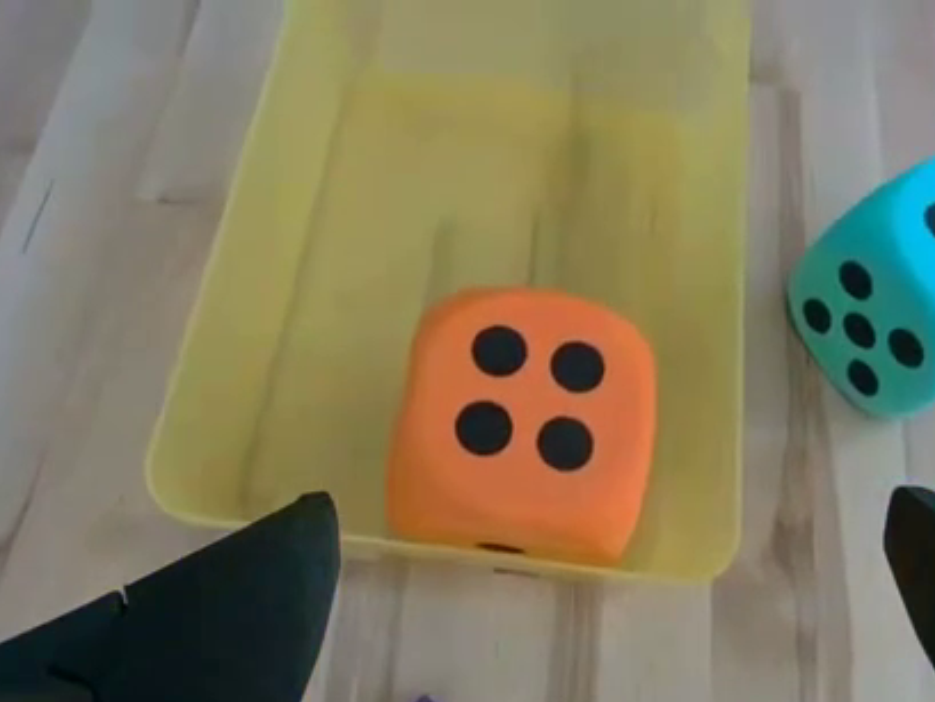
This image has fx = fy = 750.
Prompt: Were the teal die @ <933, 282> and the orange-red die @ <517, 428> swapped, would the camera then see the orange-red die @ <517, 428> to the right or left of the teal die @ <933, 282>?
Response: right

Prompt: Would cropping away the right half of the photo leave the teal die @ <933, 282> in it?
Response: no

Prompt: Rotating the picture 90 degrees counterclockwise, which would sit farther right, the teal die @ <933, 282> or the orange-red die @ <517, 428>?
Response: the orange-red die

